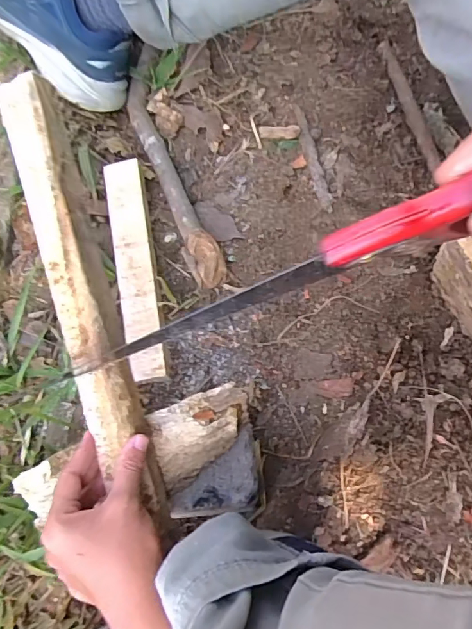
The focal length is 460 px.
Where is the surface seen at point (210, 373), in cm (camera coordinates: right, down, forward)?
(-3.1, 7.2, 56.3)

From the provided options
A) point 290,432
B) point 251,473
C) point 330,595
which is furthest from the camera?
point 290,432

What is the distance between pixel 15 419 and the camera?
498 mm

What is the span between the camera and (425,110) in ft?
2.218

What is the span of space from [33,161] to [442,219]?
359mm

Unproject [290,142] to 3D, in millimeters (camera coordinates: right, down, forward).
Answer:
(75, -234, 632)

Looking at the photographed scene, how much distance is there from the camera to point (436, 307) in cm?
59.4

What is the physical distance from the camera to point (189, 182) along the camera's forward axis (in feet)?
2.062

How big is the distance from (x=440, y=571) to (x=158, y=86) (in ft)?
2.286

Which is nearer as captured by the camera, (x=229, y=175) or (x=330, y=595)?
(x=330, y=595)

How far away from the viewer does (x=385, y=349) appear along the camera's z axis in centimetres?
55.0

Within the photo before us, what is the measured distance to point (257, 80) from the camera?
0.671 metres

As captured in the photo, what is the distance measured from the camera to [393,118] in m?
0.668

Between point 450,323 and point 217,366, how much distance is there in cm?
30.4

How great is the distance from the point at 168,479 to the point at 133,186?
1.160 ft

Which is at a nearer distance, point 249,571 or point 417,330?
point 249,571

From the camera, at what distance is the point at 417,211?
0.819ft

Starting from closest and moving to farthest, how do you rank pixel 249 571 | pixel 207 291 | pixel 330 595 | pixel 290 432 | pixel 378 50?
1. pixel 330 595
2. pixel 249 571
3. pixel 290 432
4. pixel 207 291
5. pixel 378 50

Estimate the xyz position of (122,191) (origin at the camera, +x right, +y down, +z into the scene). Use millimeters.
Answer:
(-142, -154, 585)

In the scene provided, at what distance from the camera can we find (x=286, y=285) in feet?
1.890

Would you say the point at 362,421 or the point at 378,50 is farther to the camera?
the point at 378,50

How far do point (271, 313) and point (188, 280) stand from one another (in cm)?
11.6

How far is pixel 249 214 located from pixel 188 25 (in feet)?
0.752
